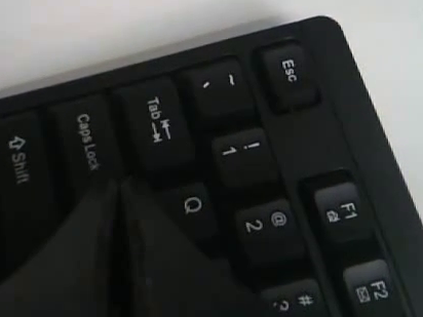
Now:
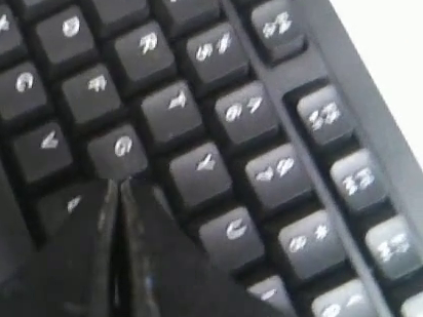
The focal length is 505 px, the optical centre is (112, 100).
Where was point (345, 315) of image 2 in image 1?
out of view
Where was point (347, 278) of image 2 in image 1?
out of view
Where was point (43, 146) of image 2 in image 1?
out of view
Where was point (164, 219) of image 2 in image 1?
on the gripper
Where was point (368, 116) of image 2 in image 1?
out of view
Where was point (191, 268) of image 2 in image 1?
on the gripper
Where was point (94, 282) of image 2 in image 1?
on the gripper
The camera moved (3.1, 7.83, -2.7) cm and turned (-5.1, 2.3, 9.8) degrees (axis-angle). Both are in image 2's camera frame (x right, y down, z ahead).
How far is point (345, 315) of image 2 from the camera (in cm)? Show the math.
In image 1: out of view, so can't triangulate
Depth ~ 13.2 cm
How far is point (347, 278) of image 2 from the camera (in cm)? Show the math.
In image 1: out of view, so can't triangulate
Depth ~ 13.5 cm
